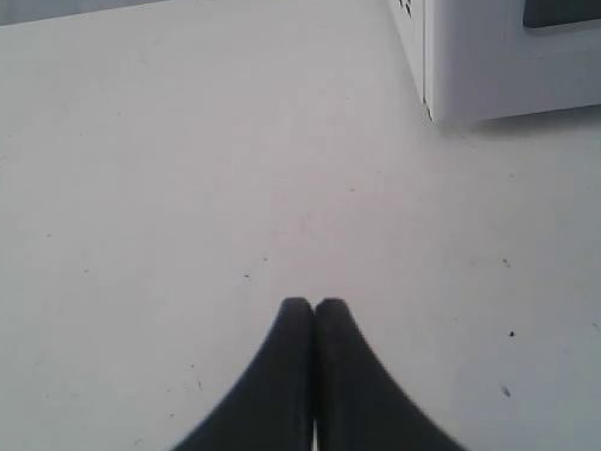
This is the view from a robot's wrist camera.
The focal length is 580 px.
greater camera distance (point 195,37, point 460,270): point 195,37
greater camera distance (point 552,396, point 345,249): point 345,249
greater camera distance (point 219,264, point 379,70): point 379,70
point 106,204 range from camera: 434mm
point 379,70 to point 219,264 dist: 258mm
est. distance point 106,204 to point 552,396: 318mm
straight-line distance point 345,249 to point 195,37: 376mm
